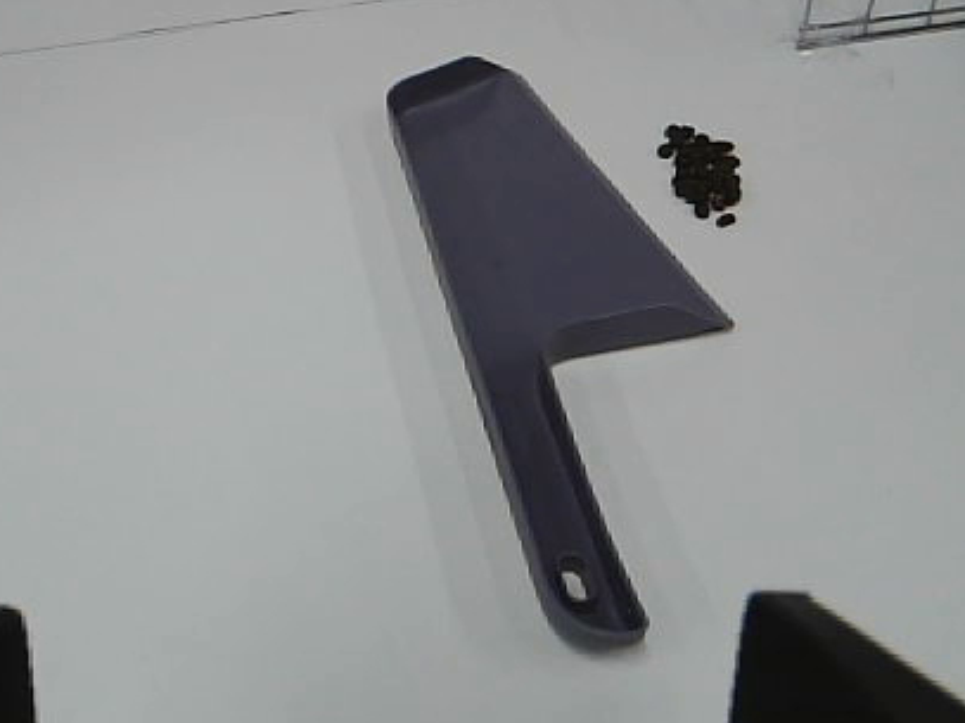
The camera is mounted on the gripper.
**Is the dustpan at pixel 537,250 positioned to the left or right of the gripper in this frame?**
Right for the dustpan at pixel 537,250.

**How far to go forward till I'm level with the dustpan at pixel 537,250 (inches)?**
The dustpan at pixel 537,250: 16.1 in.

